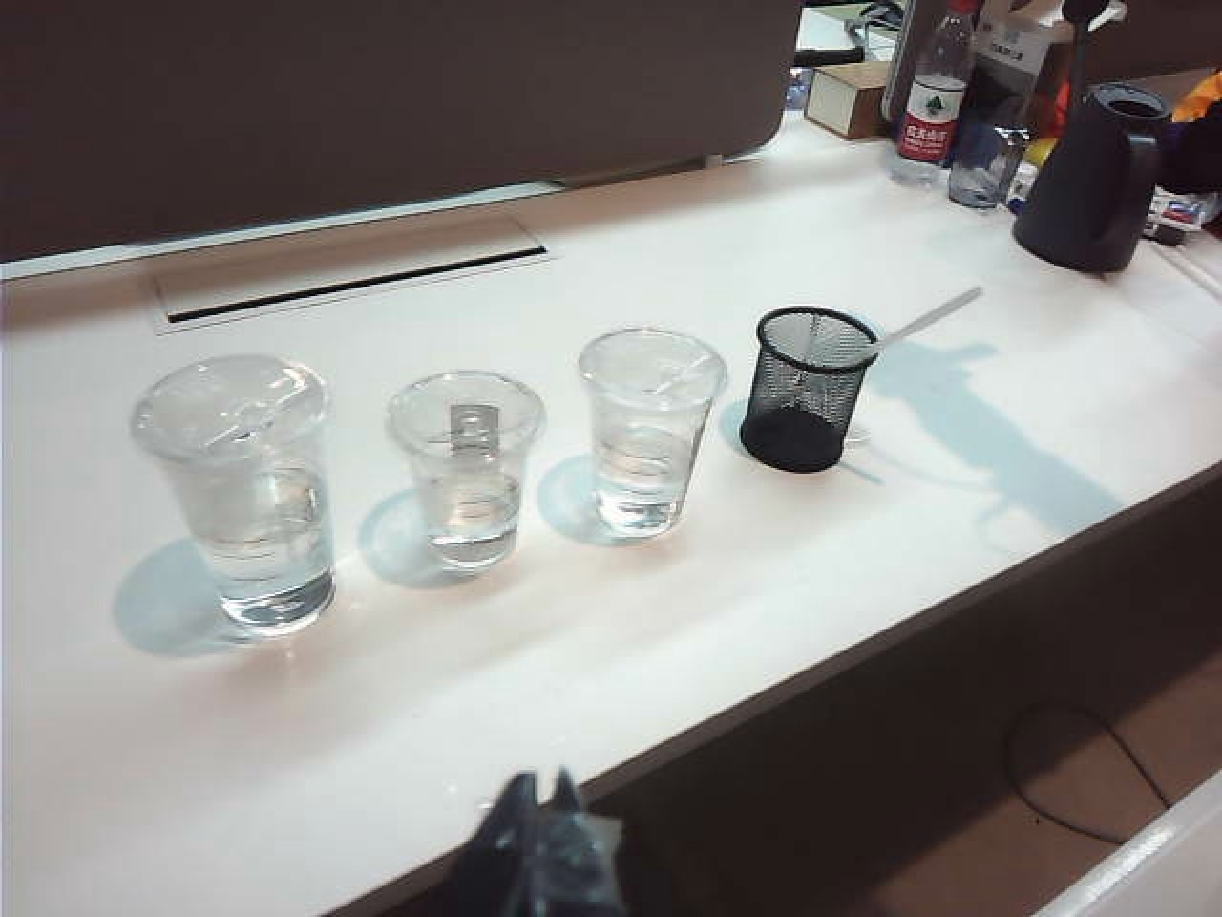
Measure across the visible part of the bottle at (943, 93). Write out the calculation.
Real size ≈ 6.1 cm
Edges: (913, 84), (961, 98)
Size in the image = √((961 - 913)² + (98 - 84)²) = 50 px
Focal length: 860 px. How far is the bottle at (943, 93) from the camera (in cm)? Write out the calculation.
Distance from the camera = focal length · real size / size in the image = 860 · 6.1 / 50 = 104.9 cm
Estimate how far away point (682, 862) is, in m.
1.211
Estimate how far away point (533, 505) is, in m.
0.627
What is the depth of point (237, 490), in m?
0.448
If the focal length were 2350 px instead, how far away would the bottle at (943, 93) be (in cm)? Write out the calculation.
Distance from the camera = focal length · real size / size in the image = 2350 · 6.1 / 50 = 286.7 cm
